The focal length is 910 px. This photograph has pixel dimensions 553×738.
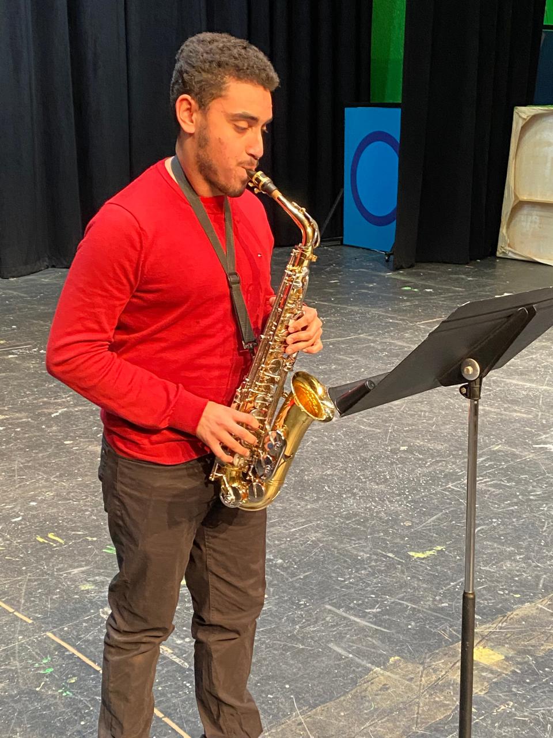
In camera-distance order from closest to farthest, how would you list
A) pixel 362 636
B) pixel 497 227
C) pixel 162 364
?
pixel 162 364, pixel 362 636, pixel 497 227

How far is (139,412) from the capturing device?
5.54ft

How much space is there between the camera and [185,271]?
169 cm

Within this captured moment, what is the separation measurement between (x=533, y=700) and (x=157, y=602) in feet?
3.45

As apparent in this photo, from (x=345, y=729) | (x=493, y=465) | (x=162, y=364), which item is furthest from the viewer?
(x=493, y=465)

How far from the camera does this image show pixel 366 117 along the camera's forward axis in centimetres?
900

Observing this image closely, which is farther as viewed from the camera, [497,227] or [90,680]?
[497,227]

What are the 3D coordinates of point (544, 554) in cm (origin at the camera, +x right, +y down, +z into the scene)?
(88, 61, 301)

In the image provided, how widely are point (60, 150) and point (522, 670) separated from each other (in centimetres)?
646

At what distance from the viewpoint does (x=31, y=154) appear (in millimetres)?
7539

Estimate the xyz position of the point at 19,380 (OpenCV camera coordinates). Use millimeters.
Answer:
(-1355, 62, 4812)

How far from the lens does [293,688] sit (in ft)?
7.59

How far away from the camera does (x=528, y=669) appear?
7.86ft

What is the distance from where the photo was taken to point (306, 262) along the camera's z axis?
2.04 m

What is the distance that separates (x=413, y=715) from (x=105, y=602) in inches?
38.6

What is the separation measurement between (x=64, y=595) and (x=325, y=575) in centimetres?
80

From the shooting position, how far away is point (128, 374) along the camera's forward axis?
168 centimetres

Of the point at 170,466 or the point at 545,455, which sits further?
the point at 545,455

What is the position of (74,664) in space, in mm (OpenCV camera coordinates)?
(-532, 776, 2400)

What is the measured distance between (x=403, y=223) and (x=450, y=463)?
4.84m

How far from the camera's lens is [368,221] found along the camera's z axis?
9.24 meters

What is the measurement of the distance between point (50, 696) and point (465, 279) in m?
6.15

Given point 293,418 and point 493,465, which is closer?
point 293,418
